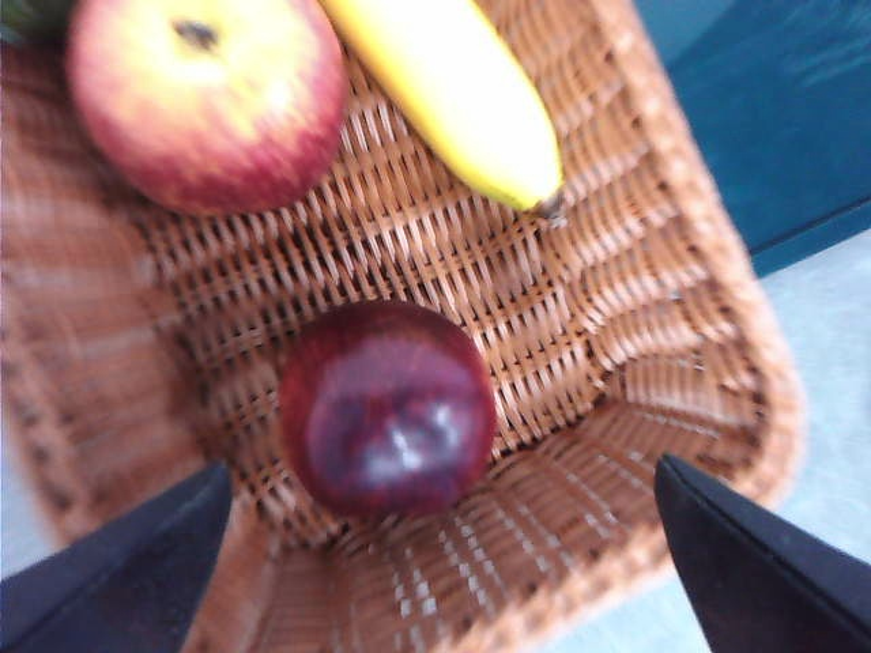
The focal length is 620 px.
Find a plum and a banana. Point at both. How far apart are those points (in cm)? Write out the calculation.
Plum: at (388, 407), depth ≈ 15.3 cm
Banana: at (457, 94), depth ≈ 18.4 cm
Difference across the image ≈ 9.1 cm
Depth difference = 18.4 − 15.3 = 3.1 cm
Total distance = √(difference across the image² + depth difference²) = √(9.1² + 3.1²) = 9.6 cm
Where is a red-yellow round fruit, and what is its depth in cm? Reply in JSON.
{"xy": [204, 102], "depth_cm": 14.8}
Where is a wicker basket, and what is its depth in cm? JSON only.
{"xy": [641, 342], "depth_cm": 20.8}
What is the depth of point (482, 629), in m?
0.159
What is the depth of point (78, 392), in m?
0.159
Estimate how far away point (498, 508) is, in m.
0.198
